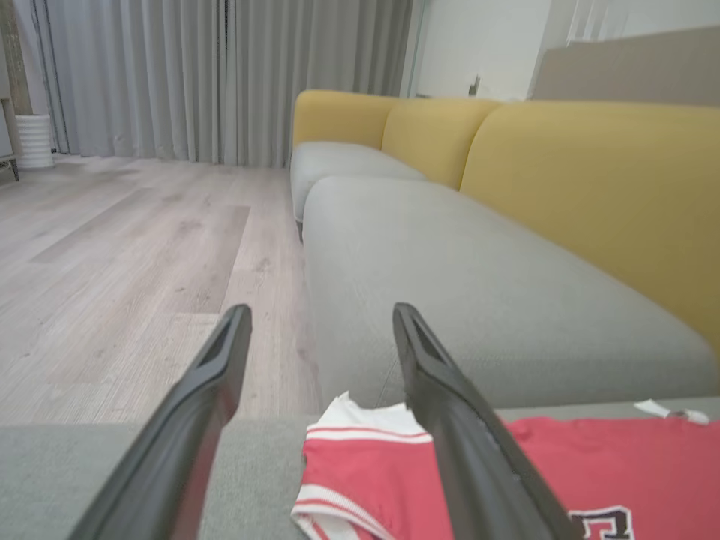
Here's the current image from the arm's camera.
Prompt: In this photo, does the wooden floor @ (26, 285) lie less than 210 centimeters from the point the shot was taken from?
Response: Yes.

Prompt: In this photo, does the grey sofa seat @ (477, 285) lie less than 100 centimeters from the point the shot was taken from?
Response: Yes.

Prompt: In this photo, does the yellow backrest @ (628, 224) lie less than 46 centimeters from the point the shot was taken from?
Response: No.

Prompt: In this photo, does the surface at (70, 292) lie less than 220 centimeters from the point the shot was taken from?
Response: Yes.

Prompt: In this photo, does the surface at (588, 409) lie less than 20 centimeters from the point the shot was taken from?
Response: No.

